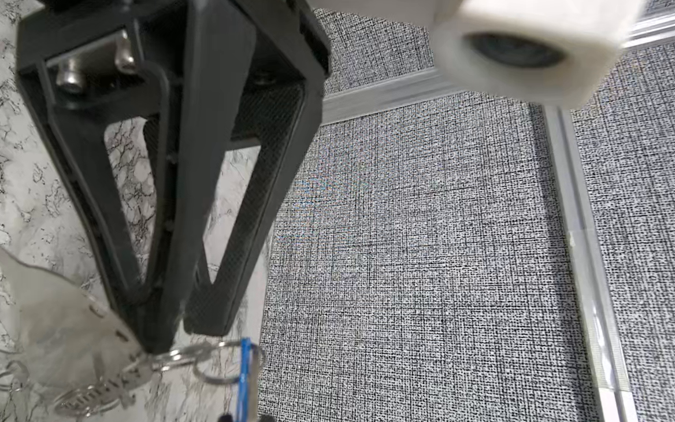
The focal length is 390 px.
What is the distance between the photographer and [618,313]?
580 millimetres

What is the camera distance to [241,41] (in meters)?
0.09

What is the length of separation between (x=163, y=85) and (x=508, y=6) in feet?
0.22

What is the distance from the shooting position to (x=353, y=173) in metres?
0.80

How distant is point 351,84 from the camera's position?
0.83m

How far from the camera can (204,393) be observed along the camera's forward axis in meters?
0.51

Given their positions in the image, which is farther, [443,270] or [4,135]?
[443,270]

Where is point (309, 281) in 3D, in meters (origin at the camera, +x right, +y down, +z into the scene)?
(-0.059, 0.124, 0.735)

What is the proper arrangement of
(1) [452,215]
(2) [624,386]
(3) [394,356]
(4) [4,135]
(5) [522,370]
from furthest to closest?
1. (1) [452,215]
2. (3) [394,356]
3. (5) [522,370]
4. (2) [624,386]
5. (4) [4,135]

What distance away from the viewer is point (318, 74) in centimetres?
12.9

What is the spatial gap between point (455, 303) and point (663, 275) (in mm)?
235

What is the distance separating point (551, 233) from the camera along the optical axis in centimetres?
64.6

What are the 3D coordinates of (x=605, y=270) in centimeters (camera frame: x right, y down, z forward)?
(33.3, 7.3, 59.1)

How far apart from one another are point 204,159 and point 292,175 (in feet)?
0.14

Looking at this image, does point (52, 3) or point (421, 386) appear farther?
point (421, 386)

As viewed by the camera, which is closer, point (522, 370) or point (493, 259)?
point (522, 370)

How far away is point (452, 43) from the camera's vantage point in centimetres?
8.9

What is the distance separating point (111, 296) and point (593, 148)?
0.73 m

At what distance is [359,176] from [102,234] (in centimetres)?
71.1

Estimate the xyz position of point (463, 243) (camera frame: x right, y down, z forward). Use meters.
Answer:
(0.191, 0.048, 0.680)

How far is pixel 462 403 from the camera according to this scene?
1.928 ft

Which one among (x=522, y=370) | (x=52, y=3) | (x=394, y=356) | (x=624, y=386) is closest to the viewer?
(x=52, y=3)

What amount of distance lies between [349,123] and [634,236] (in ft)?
1.59
